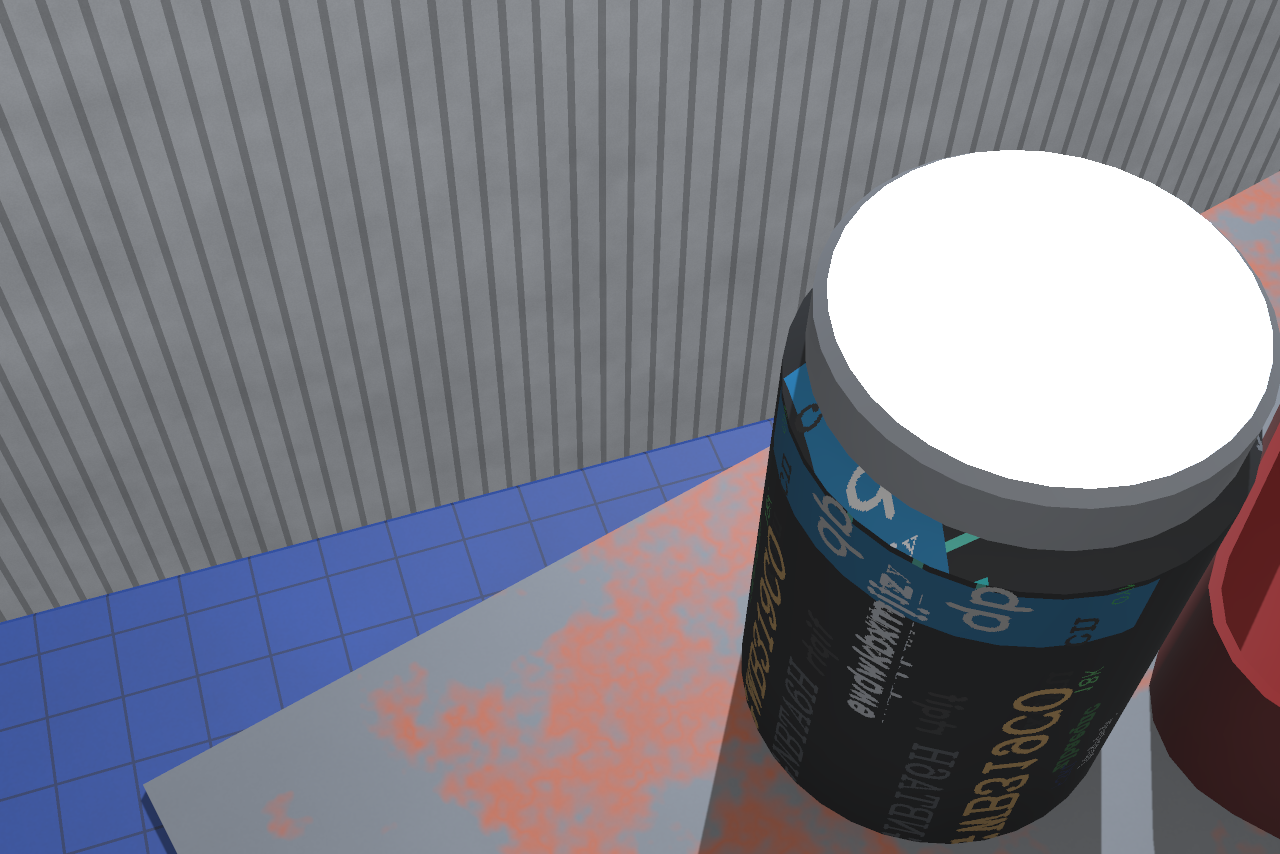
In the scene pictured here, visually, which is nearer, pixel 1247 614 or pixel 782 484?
pixel 782 484

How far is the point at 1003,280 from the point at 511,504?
0.508 ft

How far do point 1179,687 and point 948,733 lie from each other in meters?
0.072

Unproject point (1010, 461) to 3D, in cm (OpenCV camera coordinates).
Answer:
(5.1, 0.5, 22.1)

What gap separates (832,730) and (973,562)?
2.69 inches

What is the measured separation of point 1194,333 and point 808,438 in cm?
5.9

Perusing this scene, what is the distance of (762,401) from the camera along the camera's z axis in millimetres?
1032

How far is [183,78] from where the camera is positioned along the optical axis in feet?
2.258

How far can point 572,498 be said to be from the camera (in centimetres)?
36.5

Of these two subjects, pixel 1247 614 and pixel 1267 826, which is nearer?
pixel 1267 826

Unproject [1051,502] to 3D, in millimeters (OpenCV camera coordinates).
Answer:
(57, 10, 219)

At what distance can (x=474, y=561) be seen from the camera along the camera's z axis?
0.355 m

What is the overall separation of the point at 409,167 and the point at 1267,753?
558 mm

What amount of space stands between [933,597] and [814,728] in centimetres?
6.3

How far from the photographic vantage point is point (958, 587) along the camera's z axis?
23.5 centimetres

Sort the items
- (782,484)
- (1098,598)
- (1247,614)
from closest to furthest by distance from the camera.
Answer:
1. (1098,598)
2. (782,484)
3. (1247,614)

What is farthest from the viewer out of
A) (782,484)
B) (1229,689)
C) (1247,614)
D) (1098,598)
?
(1247,614)

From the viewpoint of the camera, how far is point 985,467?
0.722ft

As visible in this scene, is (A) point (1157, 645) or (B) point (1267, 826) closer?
(A) point (1157, 645)

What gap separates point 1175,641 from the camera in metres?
0.321

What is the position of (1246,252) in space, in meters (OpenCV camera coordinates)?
(0.157, -0.045, 0.410)

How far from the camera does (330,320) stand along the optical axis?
0.838 meters

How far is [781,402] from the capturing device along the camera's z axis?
0.254 meters
